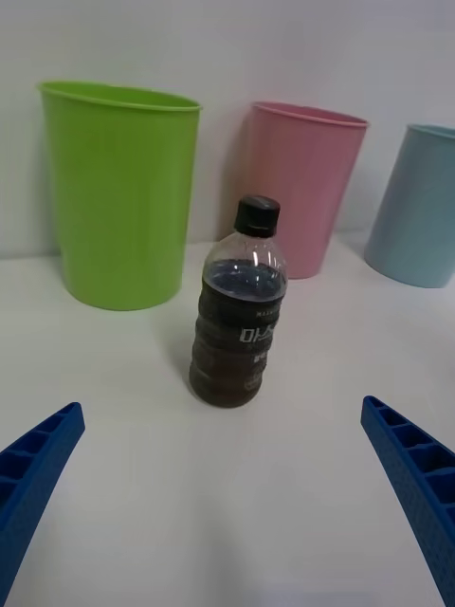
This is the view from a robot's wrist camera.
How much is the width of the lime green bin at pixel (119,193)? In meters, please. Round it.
roughly 0.15 m
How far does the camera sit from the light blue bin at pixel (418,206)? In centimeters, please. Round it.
Roughly 56 cm.
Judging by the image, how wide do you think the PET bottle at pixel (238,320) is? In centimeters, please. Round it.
Looks like 6 cm.
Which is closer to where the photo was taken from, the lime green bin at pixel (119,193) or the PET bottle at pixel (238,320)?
Going with the PET bottle.
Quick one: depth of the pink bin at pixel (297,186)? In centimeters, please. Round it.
Roughly 49 cm.
